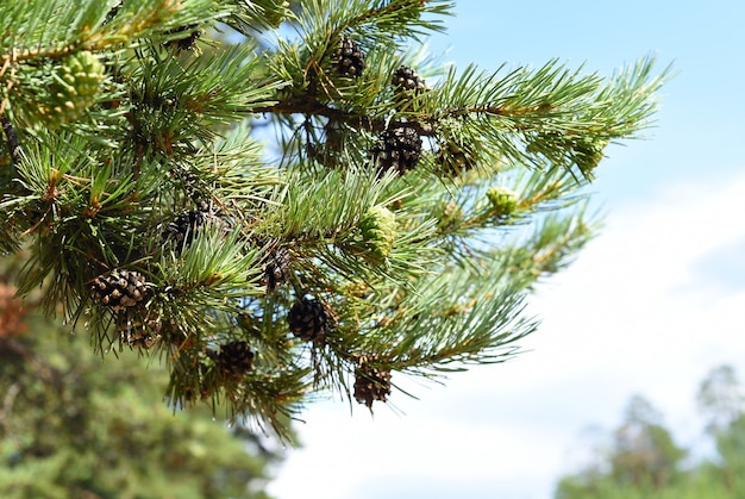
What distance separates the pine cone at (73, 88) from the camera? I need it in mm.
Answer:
Its depth is about 680 mm.
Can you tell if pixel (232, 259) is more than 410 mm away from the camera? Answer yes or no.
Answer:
yes
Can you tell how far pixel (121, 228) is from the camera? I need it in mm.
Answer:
I'd estimate 846 mm.
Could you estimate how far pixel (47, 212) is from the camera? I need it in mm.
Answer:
The camera is 816 mm from pixel (47, 212).
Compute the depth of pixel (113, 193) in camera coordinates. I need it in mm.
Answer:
That's 808 mm.
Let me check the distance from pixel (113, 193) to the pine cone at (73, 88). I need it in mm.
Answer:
About 139 mm apart.
